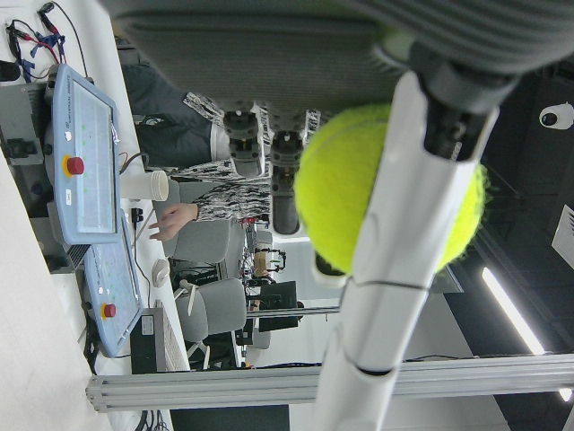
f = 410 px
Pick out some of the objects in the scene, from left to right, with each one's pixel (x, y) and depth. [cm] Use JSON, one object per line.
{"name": "paper cup", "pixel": [153, 185], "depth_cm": 104.1}
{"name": "gray office chair", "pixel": [217, 307], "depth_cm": 256.4}

